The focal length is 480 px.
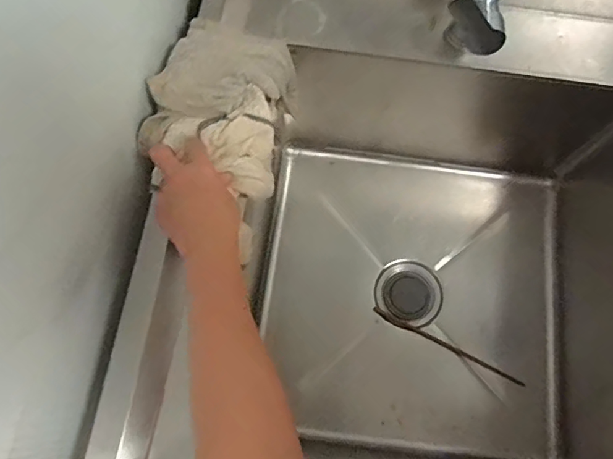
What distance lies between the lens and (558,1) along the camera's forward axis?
65.0 cm

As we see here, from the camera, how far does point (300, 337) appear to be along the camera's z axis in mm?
804

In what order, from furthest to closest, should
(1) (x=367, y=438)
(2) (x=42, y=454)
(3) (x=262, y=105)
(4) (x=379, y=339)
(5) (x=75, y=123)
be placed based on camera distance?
(4) (x=379, y=339)
(1) (x=367, y=438)
(3) (x=262, y=105)
(5) (x=75, y=123)
(2) (x=42, y=454)

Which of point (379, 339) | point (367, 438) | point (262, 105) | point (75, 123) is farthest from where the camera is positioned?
point (379, 339)

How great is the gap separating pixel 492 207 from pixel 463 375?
0.310 metres

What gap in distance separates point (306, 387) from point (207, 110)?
1.515 ft

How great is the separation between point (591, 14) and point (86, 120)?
0.662 metres

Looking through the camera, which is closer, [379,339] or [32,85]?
[32,85]

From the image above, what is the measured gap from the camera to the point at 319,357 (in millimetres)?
798

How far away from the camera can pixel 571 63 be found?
2.069 feet

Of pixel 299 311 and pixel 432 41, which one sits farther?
pixel 299 311

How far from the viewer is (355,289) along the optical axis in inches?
32.69

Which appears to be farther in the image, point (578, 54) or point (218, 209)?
point (578, 54)

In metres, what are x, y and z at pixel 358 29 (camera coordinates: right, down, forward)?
(0.073, -0.282, 0.680)

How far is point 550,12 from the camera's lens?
2.172ft

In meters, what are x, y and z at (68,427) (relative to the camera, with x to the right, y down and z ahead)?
(-0.231, 0.193, 0.473)

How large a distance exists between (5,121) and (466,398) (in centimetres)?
73.7

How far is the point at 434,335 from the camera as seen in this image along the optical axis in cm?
79.4

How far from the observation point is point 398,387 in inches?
31.09

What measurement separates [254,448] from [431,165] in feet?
2.190

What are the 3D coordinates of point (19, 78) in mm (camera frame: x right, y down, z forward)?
(-273, -144, 472)

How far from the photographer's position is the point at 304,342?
80.2 cm

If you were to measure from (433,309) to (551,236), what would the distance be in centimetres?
25.8
